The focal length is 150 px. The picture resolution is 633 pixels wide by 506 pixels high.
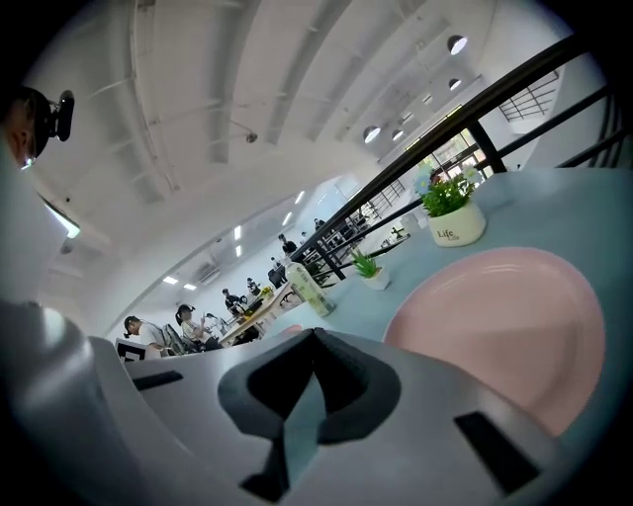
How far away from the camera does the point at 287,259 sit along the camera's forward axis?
442 mm

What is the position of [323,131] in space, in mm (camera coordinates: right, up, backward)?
(264, 3878, -3791)

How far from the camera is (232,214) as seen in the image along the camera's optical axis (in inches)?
99.21

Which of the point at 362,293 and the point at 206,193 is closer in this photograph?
the point at 362,293

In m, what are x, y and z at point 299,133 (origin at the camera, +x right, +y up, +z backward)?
(-0.456, 3.507, -3.498)

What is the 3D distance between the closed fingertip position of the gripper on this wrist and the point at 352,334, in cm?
23.4

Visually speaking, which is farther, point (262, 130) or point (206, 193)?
point (262, 130)

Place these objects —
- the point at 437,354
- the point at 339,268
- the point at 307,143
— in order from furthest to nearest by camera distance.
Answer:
1. the point at 307,143
2. the point at 339,268
3. the point at 437,354

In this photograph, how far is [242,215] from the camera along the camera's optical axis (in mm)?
2611

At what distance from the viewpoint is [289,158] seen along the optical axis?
3468 millimetres

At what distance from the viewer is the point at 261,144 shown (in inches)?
117.20

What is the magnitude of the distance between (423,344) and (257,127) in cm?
397.1

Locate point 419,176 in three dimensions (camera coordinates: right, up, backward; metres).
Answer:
(0.203, 0.159, -0.235)

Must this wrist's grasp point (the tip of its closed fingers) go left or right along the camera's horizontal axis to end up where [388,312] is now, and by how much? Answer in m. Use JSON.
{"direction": "right", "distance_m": 0.153}

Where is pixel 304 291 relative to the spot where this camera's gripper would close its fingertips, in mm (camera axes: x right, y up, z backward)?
(-26, -46, -327)

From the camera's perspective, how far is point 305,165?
144.30 inches

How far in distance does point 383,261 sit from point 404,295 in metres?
0.211

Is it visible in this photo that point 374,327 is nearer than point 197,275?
Yes

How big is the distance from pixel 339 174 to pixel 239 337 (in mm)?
5021

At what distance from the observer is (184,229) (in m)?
2.050

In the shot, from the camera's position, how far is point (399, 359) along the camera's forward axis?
66 millimetres

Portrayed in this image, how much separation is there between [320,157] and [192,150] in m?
3.415

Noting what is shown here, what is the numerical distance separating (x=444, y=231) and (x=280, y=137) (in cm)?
436.7

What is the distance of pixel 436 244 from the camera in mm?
320

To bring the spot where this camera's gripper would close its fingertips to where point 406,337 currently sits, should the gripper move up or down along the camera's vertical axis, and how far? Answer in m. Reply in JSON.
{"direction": "down", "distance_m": 0.063}

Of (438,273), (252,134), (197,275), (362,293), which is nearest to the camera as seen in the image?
(438,273)

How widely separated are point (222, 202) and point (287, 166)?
1875 mm
